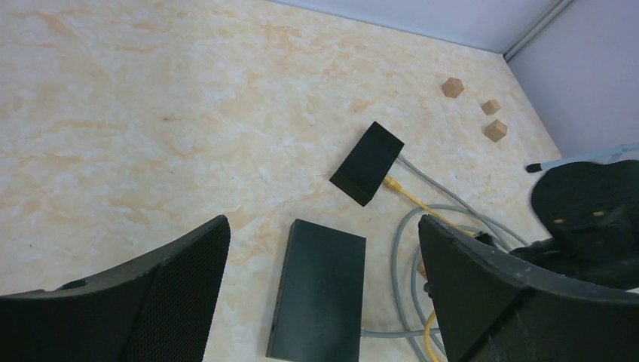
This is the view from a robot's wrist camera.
- Are my finger tips less than 100 millimetres off from the ribbed black switch box at (316, 327)? Answer yes or no.
- No
